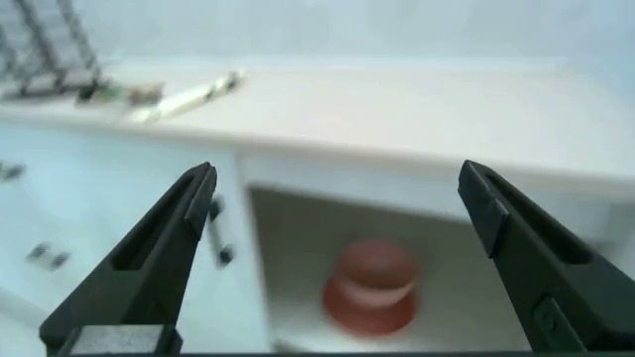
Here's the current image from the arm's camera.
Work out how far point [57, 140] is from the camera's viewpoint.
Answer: about 47.7 centimetres
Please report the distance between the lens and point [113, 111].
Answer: about 48.9 centimetres
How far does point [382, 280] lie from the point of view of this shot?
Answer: about 59.7 centimetres
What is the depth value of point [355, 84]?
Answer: about 54.8 centimetres
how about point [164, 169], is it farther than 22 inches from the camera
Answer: no
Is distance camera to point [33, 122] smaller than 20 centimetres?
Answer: no
